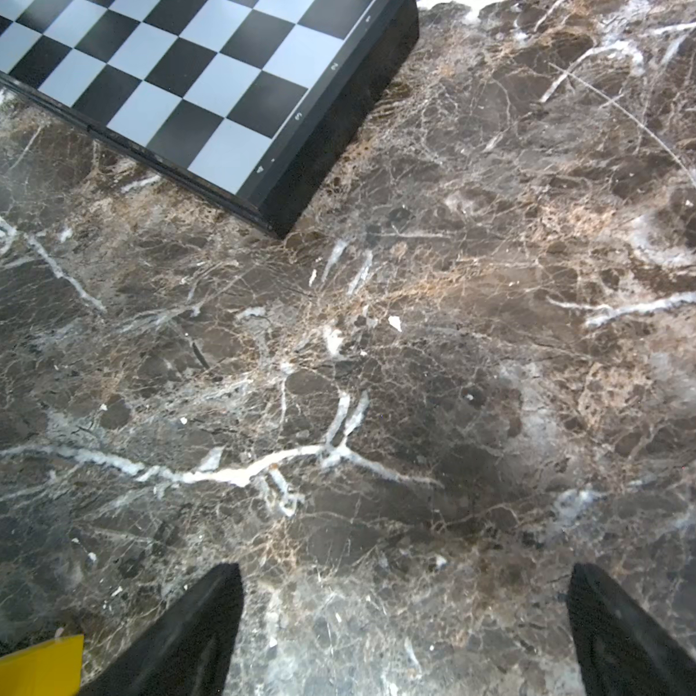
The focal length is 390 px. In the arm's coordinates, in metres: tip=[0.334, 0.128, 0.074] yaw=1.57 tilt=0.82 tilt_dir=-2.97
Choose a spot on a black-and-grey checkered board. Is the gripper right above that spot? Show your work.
Black-and-grey checkered board: at (187, 79)
Spot straight below the gripper: (432, 552)
Gap right in the picture: about -0.125 m
Gap up in the picture: about 0.216 m
Picture right, in the arm's axes = (cos(yaw), sin(yaw)) = (cos(1.57), sin(1.57)) = (0.001, 1.000)
Picture up, in the arm's axes = (-sin(yaw), cos(yaw)) = (-1.000, 0.001)
Move = gap right * picture right + gap up * picture up = -0.125 * (0.001, 1.000) + 0.216 * (-1.000, 0.001) = (-0.216, -0.125) m
Target = tip + move = (0.334, 0.128) + (-0.216, -0.125) = (0.118, 0.003) m
Distance to move = sqrt((-0.216)^2 + (-0.125)^2) = 0.250 m
Lined up (within 0.02 m)? 0.250 >= 0.02, so no
